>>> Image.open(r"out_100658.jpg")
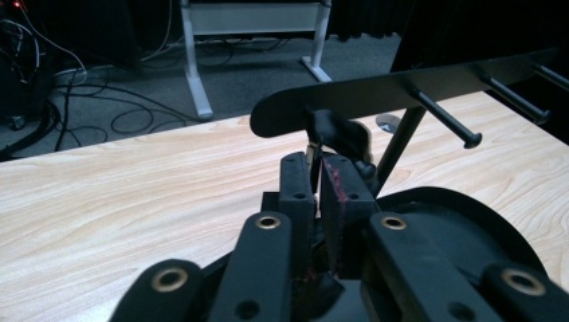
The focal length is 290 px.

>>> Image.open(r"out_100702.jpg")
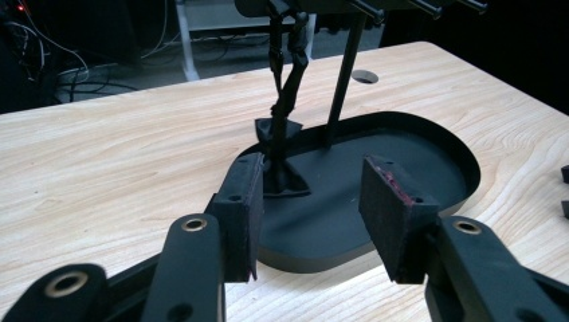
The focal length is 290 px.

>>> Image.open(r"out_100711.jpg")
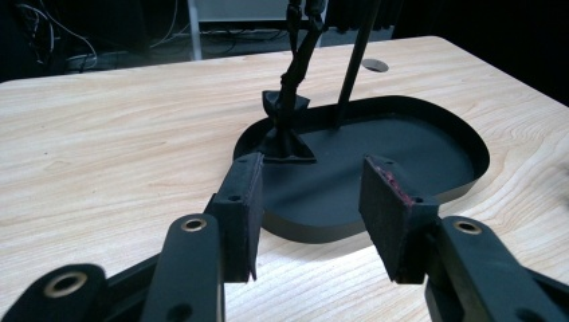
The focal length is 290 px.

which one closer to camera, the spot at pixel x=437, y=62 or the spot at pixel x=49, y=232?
Depth-wise, of the spot at pixel x=437, y=62 and the spot at pixel x=49, y=232, the nearer is the spot at pixel x=49, y=232.

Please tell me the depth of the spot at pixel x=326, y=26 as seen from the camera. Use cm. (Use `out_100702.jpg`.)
Looking through the camera, the spot at pixel x=326, y=26 is about 223.6 cm away.

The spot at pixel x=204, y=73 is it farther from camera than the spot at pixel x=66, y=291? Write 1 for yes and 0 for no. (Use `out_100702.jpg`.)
1

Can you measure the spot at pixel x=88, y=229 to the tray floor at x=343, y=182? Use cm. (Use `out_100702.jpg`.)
distance from the spot at pixel x=88, y=229 to the tray floor at x=343, y=182 is roughly 26.1 cm

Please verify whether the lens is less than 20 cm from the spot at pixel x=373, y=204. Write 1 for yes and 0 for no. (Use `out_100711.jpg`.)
1

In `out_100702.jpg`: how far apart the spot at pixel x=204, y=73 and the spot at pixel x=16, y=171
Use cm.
The straight-line distance between the spot at pixel x=204, y=73 and the spot at pixel x=16, y=171 is 146.9 cm.

